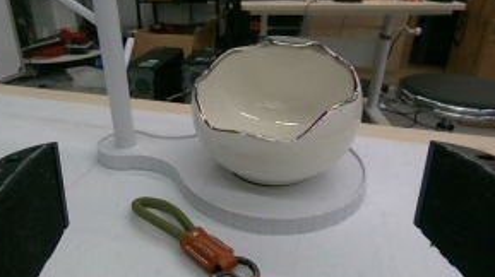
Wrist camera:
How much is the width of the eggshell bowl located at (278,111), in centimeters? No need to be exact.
Roughly 13 centimeters
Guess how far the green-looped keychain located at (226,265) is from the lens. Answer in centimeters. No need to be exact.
Roughly 24 centimeters
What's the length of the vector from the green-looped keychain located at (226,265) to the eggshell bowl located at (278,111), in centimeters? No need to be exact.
Roughly 17 centimeters
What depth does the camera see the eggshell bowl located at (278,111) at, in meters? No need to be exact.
Roughly 0.35 meters
